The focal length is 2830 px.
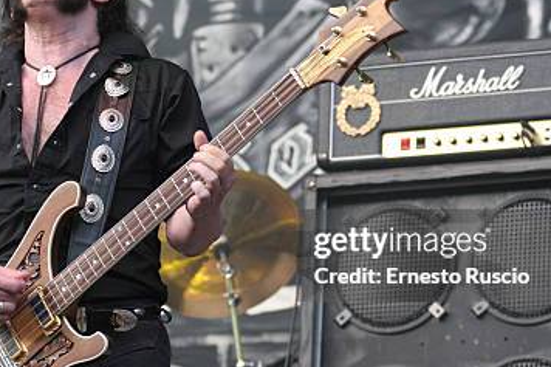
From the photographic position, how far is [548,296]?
25.5 ft

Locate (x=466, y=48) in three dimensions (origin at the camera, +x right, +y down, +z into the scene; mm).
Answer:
(554, -390, 8215)

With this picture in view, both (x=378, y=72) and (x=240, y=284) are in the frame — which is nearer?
(x=378, y=72)

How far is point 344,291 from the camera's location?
327 inches

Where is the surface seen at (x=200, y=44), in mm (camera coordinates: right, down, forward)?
(-308, -572, 11616)

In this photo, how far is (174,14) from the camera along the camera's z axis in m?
11.8

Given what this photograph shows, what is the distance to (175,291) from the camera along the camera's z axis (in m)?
10.5

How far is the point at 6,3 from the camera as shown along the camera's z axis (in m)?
7.33

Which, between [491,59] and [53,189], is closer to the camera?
[53,189]

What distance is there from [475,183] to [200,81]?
141 inches

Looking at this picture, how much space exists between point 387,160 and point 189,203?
2.17 meters

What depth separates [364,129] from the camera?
8.45 metres

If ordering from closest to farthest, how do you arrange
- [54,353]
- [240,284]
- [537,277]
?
[54,353] < [537,277] < [240,284]

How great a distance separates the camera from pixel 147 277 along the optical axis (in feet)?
20.5

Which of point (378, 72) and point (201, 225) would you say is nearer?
point (201, 225)

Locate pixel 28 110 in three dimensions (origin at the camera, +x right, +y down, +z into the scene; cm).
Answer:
(-58, -17, 660)

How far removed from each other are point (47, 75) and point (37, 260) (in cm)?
59

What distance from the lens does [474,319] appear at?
26.0 ft

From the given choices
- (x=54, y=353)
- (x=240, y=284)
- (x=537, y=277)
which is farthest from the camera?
(x=240, y=284)

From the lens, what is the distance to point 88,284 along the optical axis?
6.12m

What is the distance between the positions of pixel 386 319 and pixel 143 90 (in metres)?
1.83

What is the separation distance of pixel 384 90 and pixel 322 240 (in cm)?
48

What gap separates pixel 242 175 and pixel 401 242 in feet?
6.75
